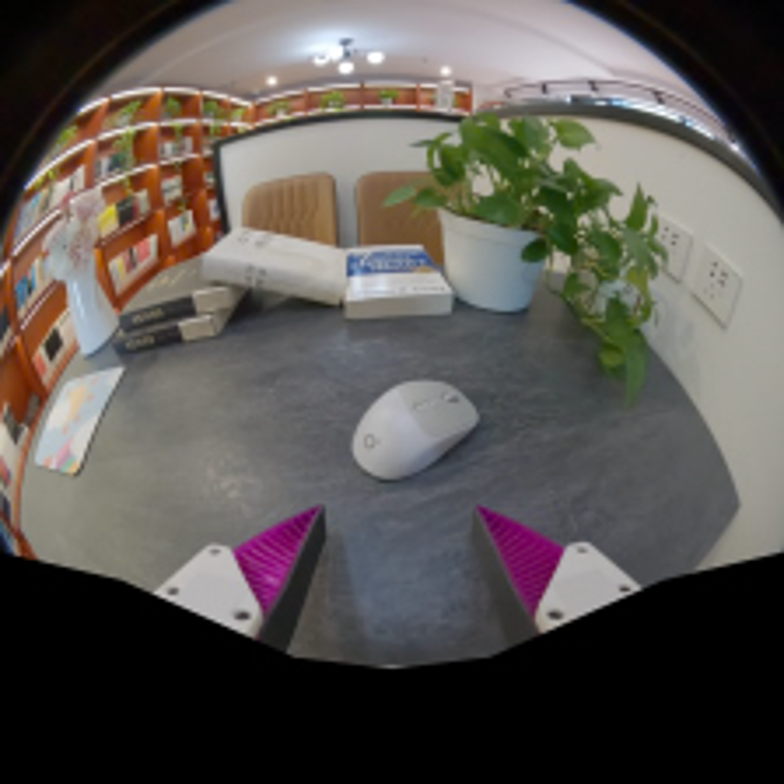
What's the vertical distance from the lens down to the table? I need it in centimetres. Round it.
21 centimeters
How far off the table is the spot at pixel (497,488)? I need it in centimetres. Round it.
0 centimeters
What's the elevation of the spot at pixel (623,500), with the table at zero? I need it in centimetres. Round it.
0 centimeters
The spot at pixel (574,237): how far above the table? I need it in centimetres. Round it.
14 centimeters
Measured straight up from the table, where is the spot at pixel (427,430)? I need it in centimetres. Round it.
4 centimeters
